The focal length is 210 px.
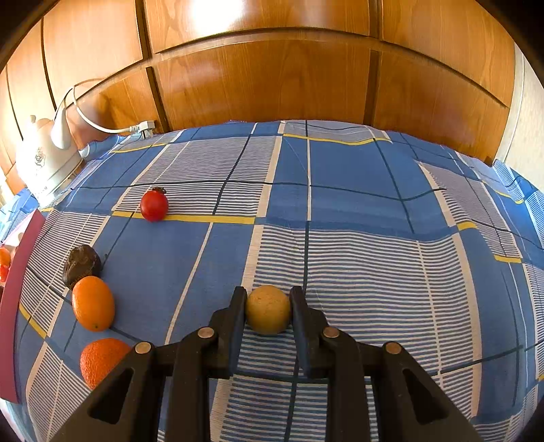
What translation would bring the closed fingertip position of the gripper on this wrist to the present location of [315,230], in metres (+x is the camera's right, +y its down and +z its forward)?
(0.034, -0.042, 0.025)

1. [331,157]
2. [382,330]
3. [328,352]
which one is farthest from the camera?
[331,157]

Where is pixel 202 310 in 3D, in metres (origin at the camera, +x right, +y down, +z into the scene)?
(-0.040, 0.045, 0.119)

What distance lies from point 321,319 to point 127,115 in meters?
0.504

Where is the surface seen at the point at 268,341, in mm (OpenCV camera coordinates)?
(0, 58, 106)

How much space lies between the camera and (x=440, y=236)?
134 mm

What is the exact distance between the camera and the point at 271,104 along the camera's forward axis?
0.305 meters

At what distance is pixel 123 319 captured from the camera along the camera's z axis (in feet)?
0.372

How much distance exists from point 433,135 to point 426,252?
32.3 centimetres

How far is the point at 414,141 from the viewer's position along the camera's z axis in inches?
10.38

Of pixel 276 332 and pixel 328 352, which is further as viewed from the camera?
pixel 276 332

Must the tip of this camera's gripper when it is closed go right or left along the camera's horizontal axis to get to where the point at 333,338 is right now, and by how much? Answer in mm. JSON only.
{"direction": "right", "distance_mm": 25}

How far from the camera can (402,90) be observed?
23.5 centimetres

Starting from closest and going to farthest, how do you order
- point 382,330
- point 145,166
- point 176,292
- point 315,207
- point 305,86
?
point 382,330
point 176,292
point 315,207
point 145,166
point 305,86

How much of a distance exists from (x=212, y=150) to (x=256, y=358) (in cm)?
24.1

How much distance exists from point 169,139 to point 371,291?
0.351m

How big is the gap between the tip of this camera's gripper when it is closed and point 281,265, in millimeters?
22

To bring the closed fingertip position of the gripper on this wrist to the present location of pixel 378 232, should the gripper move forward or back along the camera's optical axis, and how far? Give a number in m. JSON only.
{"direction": "forward", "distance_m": 0.021}

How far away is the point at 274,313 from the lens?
102 mm

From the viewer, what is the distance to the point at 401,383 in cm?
4.5

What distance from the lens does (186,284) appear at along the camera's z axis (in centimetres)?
13.1

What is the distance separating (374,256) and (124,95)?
50.8 centimetres

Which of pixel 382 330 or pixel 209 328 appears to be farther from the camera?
pixel 382 330

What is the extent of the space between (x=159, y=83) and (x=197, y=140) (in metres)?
0.177

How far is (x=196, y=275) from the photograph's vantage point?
136 mm

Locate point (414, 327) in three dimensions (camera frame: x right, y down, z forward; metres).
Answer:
(0.093, 0.057, 0.099)

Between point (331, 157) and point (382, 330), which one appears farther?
point (331, 157)
